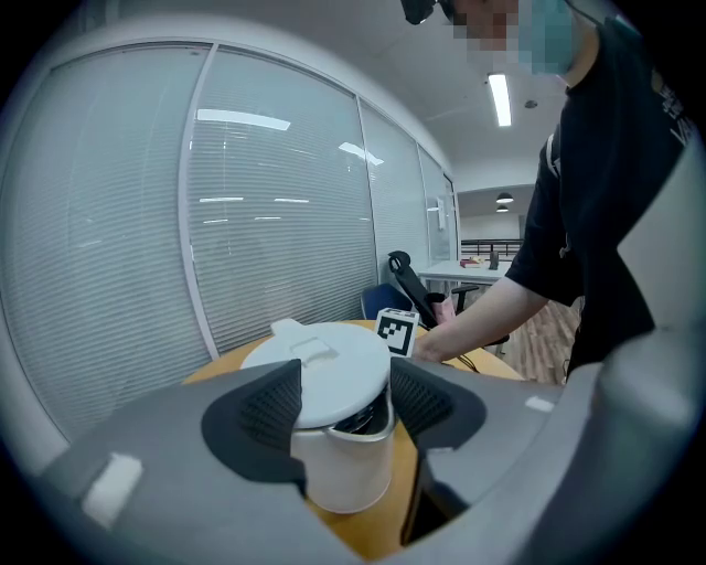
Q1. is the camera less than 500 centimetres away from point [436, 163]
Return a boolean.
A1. True

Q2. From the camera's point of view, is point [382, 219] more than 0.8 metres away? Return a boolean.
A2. True

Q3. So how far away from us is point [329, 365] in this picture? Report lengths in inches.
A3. 4.8

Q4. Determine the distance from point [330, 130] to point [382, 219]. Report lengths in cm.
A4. 72.2

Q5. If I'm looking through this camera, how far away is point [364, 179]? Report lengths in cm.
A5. 108.0

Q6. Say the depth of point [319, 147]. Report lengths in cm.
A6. 80.6

